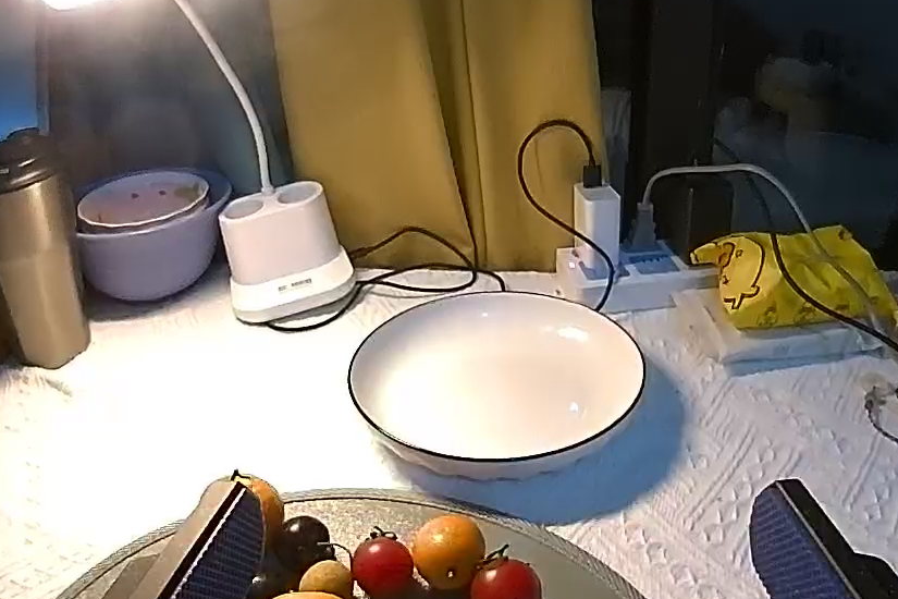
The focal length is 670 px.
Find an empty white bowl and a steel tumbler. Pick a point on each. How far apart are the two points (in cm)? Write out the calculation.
Empty white bowl: pixel (495, 380), depth ≈ 42.7 cm
Steel tumbler: pixel (24, 249), depth ≈ 38.0 cm
Difference in the image plane ≈ 34.0 cm
Depth difference = 42.7 - 38.0 = 4.7 cm
Distance = √(difference in the image plane² + depth difference²) = √(34.0² + 4.7²) = 34.3 cm
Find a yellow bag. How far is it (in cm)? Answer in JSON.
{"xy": [798, 260], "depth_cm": 43.5}
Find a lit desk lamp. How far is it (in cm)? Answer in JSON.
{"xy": [284, 260], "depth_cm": 53.0}
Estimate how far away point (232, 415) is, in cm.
40.1
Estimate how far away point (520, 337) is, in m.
0.46
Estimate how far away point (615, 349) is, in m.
0.42
